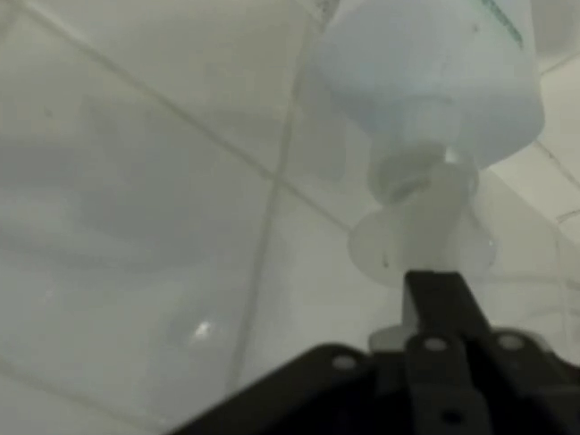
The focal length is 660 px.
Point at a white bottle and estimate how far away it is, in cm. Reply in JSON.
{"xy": [422, 61], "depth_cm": 18.1}
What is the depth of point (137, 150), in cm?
22.5
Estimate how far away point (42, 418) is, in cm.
17.5
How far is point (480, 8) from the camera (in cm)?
18.5
